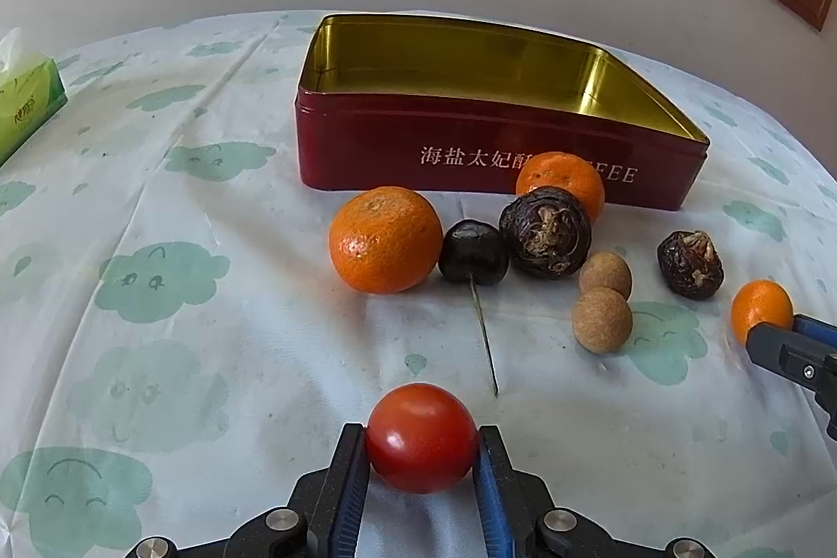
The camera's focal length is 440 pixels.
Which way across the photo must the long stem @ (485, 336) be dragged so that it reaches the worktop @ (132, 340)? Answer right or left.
left
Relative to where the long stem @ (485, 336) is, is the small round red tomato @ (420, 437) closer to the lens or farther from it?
closer
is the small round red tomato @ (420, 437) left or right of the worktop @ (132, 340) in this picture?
right
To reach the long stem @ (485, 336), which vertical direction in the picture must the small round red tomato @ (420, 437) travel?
up
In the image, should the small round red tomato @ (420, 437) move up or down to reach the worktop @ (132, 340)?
up
